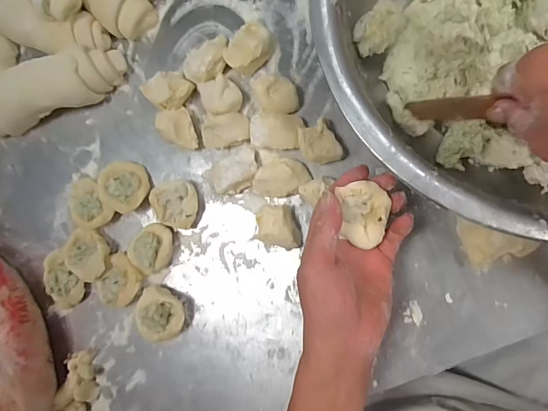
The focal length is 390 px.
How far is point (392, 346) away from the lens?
0.38m

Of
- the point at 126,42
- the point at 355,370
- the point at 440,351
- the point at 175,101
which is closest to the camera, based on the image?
the point at 355,370

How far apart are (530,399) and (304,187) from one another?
1.243 feet

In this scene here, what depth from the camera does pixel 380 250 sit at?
34.1cm

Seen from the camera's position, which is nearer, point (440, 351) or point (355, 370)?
point (355, 370)

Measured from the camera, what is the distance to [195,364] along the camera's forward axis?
1.375ft

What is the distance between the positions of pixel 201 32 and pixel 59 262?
0.30 meters

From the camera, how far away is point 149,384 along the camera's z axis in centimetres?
43.1

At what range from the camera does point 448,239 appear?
1.229ft

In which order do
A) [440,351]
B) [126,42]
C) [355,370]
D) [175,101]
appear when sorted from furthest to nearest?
[126,42], [175,101], [440,351], [355,370]

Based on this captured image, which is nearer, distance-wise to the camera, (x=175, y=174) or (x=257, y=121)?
(x=257, y=121)

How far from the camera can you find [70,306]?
1.475ft

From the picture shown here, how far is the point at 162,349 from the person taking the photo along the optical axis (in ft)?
1.42

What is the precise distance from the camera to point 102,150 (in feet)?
1.51

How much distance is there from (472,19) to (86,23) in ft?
1.27

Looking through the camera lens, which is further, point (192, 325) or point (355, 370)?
point (192, 325)

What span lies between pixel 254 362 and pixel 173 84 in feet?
1.01

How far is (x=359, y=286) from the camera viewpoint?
1.049ft

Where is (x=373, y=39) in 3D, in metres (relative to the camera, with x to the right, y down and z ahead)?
(0.087, -0.145, 0.340)

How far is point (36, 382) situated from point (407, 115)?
462mm

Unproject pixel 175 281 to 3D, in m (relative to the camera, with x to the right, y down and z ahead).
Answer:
(-0.110, 0.086, 0.431)

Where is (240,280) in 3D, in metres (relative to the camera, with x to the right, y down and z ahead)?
(-0.036, 0.082, 0.418)

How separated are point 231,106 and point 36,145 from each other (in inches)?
9.90
